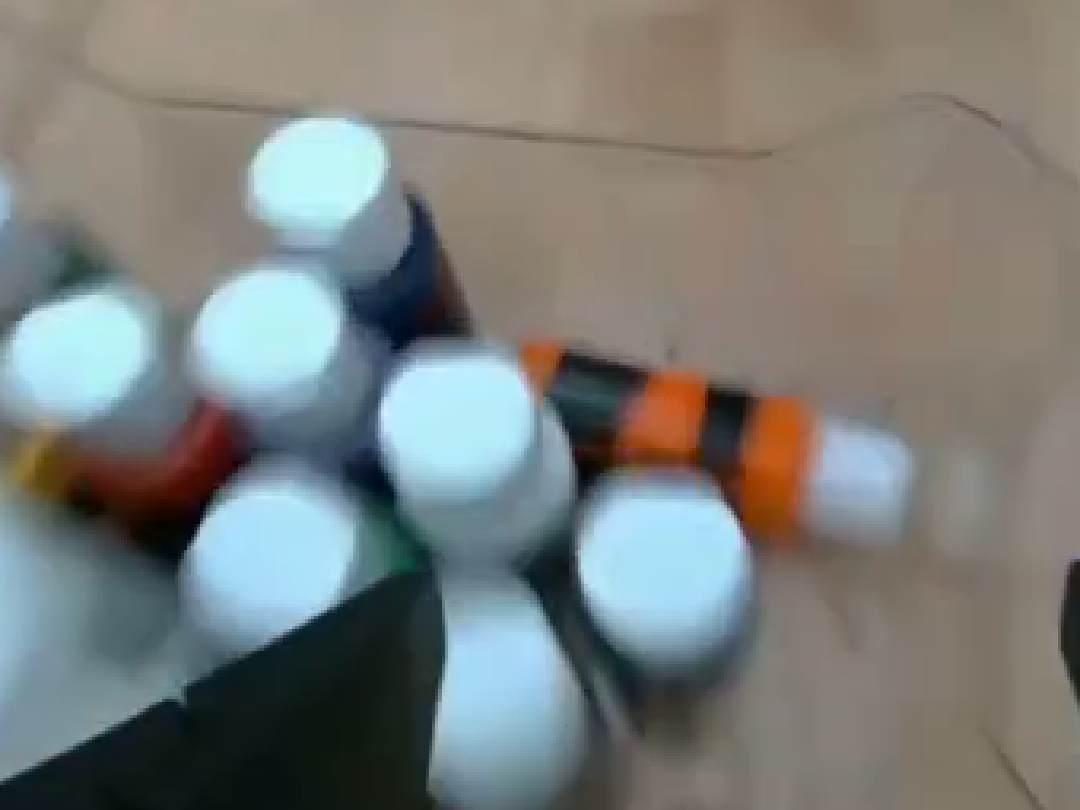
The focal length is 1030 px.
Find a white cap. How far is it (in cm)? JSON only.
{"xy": [322, 192], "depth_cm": 19.1}
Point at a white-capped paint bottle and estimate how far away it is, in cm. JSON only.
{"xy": [471, 439], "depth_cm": 16.2}
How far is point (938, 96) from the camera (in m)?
0.308
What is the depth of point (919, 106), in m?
0.307
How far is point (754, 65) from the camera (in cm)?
31.5
